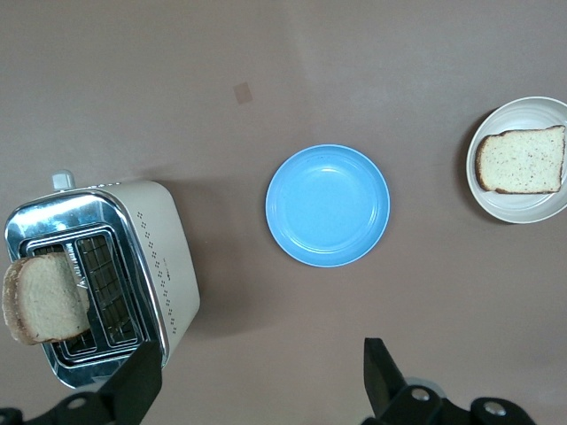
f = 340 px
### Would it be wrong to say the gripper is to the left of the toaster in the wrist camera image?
yes

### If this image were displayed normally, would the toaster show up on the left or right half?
left

